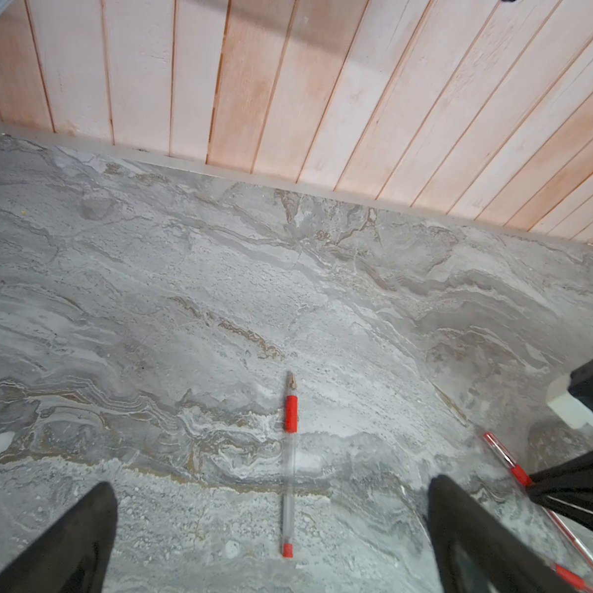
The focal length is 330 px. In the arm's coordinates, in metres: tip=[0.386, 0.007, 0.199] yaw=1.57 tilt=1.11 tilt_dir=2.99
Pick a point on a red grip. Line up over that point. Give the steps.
Red grip: pixel (292, 398)
Where the gripper would land: (200, 529)
Error right in the picture ≈ 0.069 m
Error up in the picture ≈ 0.092 m
Picture right, in the arm's axes = (cos(yaw), sin(yaw)) = (cos(1.57), sin(1.57)) = (0.001, 1.000)
Picture up, in the arm's axes = (-sin(yaw), cos(yaw)) = (-1.000, 0.001)
Move = error right × picture right + error up × picture up = 0.069 × (0.001, 1.000) + 0.092 × (-1.000, 0.001) = (-0.092, 0.069) m
Target = tip + move = (0.386, 0.007) + (-0.092, 0.069) = (0.294, 0.076) m
Distance to move = √((-0.092)² + 0.069²) = 0.115 m
Lined up before moving (within 0.02 m)? 0.115 ≥ 0.02, so no
